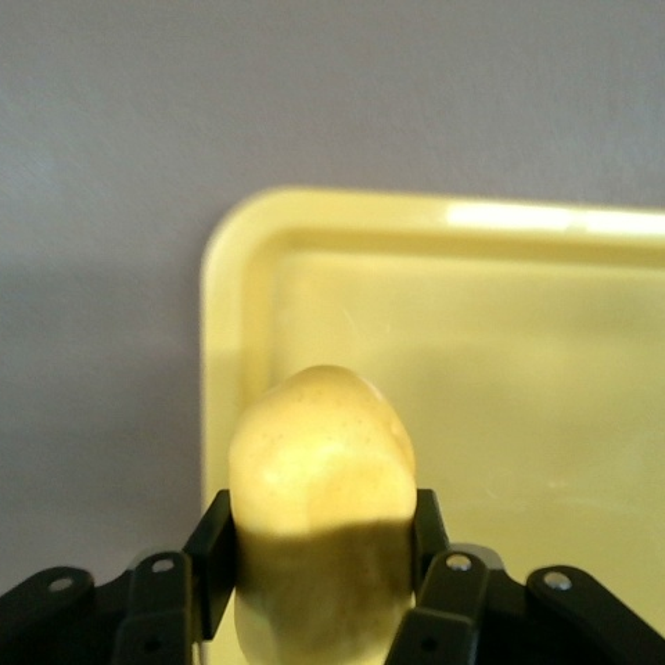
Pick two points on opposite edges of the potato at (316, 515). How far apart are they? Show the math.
Real span: about 4.5 cm
Edges: (233, 515), (413, 515)
Span in the image = 413 - 233 = 180 px
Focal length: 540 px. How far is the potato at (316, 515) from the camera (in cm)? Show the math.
Depth = focal length * real span / span in the image = 540 * 4.5 / 180 = 13.5 cm
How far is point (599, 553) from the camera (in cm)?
26.3
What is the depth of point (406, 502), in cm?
13.5
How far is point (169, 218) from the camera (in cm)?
21.9
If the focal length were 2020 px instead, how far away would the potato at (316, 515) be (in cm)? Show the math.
Depth = focal length * real span / span in the image = 2020 * 4.5 / 180 = 50.5 cm
